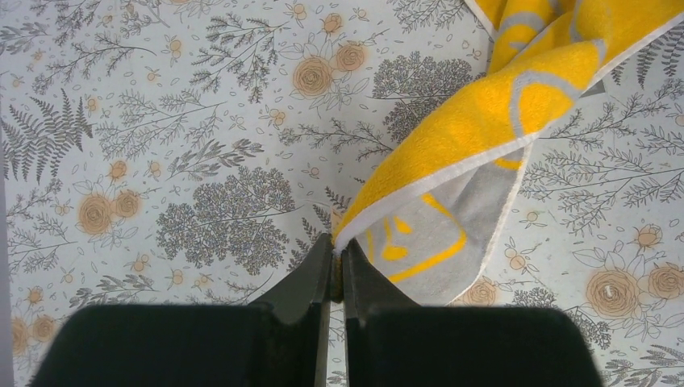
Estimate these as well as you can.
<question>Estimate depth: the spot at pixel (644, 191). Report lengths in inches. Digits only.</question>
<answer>11.3</answer>
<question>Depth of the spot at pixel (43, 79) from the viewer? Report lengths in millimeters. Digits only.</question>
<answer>394</answer>
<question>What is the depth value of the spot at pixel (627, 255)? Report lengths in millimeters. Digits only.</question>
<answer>286</answer>
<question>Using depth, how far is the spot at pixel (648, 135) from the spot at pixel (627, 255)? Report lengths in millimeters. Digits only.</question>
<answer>101</answer>
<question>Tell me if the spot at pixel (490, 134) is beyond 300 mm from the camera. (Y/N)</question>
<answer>N</answer>
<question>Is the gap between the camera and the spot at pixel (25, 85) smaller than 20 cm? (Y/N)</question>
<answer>N</answer>
